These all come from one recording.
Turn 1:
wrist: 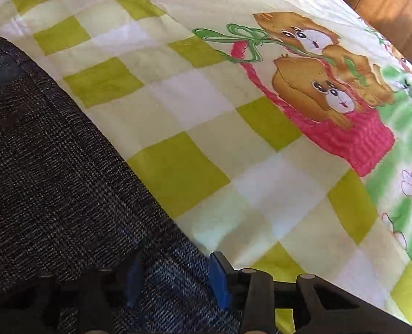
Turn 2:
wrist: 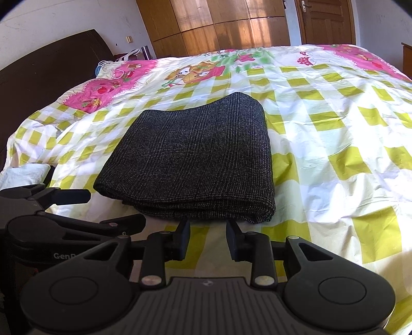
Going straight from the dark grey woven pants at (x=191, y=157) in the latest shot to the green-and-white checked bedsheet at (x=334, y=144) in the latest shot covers 209 mm.
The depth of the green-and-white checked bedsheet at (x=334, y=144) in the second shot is 235 mm.
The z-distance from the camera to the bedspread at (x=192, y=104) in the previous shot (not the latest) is 220 mm.
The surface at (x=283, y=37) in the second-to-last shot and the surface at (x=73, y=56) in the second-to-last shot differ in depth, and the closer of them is the surface at (x=73, y=56) in the second-to-last shot.
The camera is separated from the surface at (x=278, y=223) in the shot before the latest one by 179 mm.
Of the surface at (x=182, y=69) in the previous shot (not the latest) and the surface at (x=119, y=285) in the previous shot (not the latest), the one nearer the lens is the surface at (x=119, y=285) in the previous shot (not the latest).
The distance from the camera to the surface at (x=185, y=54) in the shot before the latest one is 260 mm.
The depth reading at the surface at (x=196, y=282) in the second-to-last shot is 143 mm.
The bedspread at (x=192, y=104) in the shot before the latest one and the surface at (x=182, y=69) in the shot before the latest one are 49 mm apart.
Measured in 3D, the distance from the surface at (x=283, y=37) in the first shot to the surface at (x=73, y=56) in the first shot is 278 mm.
